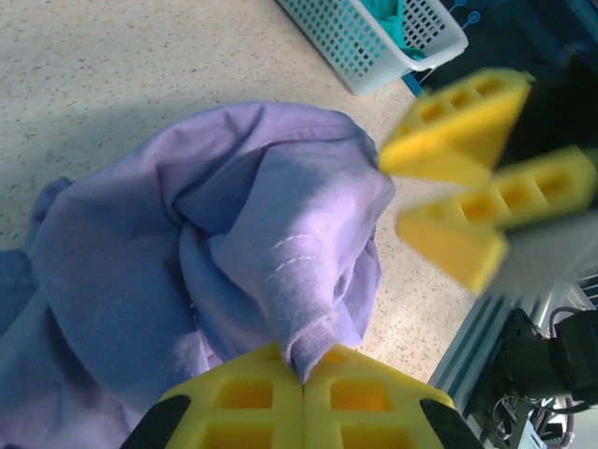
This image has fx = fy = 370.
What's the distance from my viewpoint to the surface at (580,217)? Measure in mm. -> around 106 millimetres
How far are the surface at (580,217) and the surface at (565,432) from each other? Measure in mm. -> around 497 millimetres
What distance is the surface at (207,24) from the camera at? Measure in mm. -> around 440 millimetres
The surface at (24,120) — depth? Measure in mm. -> around 281 millimetres
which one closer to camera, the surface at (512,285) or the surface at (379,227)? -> the surface at (512,285)
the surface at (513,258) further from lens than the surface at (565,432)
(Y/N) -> N
